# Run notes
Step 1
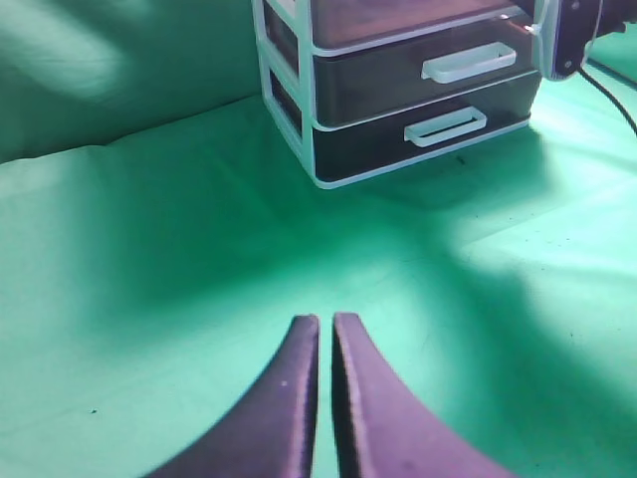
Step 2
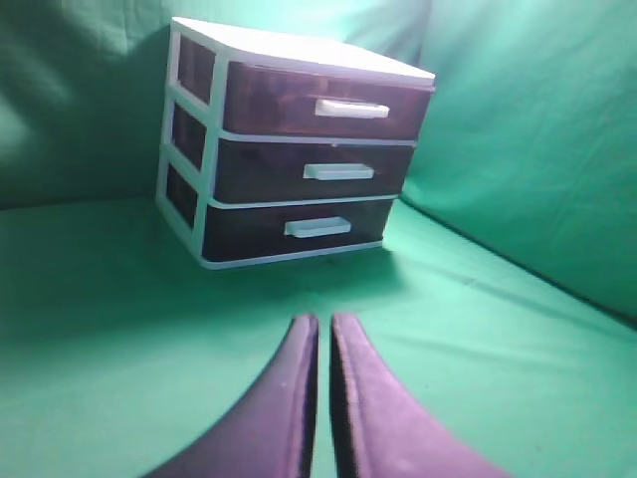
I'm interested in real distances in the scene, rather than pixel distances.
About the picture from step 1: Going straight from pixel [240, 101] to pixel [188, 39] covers five inches.
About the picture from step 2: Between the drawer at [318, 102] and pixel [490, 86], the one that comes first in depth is the drawer at [318, 102].
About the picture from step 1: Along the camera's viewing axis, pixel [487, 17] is twenty-one inches out.
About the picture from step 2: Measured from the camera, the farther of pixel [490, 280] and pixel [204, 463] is pixel [490, 280].
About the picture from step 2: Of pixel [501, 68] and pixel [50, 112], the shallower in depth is pixel [50, 112].
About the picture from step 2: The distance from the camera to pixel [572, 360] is twenty-six inches.
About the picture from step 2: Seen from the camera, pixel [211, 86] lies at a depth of twenty-four inches.
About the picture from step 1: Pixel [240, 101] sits thirty inches from the camera.
